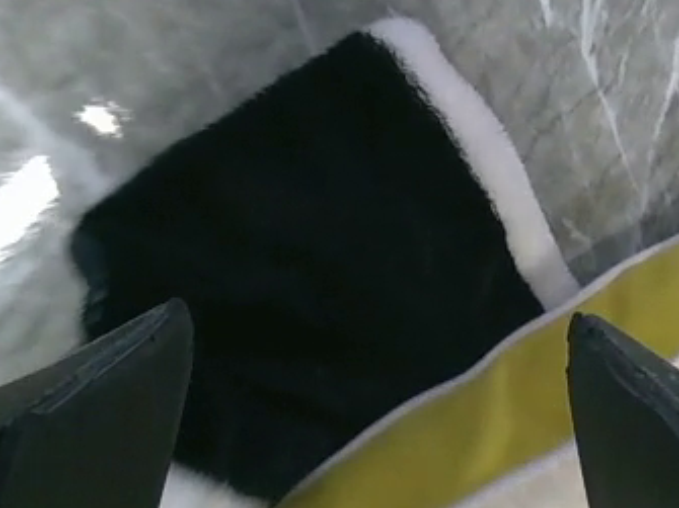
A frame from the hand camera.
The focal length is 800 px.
Taking depth into account, what's the distance between the spot at pixel (x=47, y=237) and the spot at pixel (x=382, y=298)? Write numbers in words. Answer: three inches
Taking depth into account, what's the distance between the spot at pixel (x=217, y=343) and the spot at pixel (x=329, y=484)? Write numbers in words. Answer: two inches
Taking depth into account, what's the distance between the spot at pixel (x=412, y=290) and the spot at pixel (x=361, y=353)? Write numbers in words. Answer: one inch
